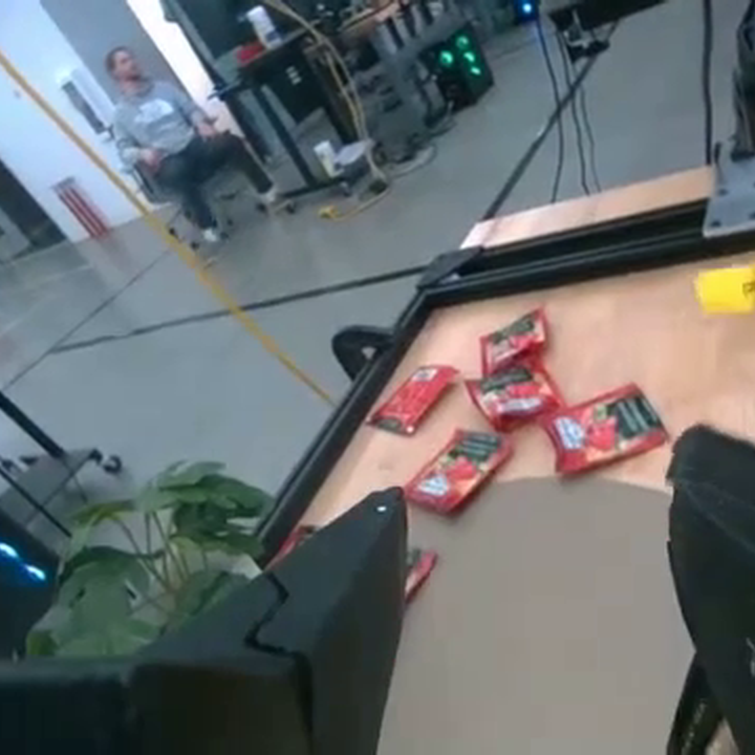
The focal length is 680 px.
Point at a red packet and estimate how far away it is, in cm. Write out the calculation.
Pixel: (605, 430)
Endpoints: (555, 448), (655, 411)
Size in pixels = √((655 − 555)² + (448 − 411)²) = 107 px
Real size ≈ 7.0 cm
Distance = focal length × real size ÷ size in pixels = 680 × 7.0 ÷ 107 = 44.5 cm
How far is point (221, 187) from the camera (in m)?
5.58
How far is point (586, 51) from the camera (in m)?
1.10
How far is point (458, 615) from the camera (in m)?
0.39
